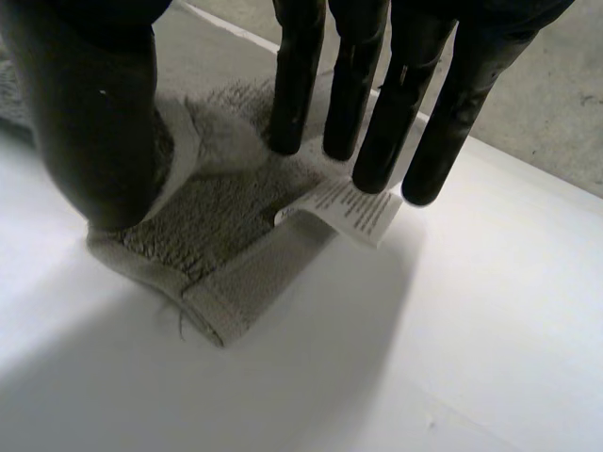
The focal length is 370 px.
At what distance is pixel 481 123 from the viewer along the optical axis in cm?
55.8

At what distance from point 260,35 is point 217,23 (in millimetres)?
76

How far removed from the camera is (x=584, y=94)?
496 millimetres

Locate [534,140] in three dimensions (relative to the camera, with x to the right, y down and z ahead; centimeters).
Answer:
(34.6, -12.0, 53.9)

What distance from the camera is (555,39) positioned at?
488 millimetres

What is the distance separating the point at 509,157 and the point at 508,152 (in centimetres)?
1.9

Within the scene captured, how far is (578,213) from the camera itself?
0.48 metres

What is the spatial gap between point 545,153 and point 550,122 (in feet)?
0.14

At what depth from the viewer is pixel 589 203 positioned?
0.51 meters

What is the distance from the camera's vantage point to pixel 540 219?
0.43 meters

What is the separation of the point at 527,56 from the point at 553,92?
0.203 feet

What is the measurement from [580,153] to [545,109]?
81 mm

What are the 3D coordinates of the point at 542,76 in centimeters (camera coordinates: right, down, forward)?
(33.7, -20.2, 50.8)

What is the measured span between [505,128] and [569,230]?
7.35 inches

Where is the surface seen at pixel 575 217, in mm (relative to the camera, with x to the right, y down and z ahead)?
(353, -7, 468)

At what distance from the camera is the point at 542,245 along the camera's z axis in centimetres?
39.3

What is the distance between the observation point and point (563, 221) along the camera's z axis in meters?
0.45

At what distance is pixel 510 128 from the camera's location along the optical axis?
0.55 m
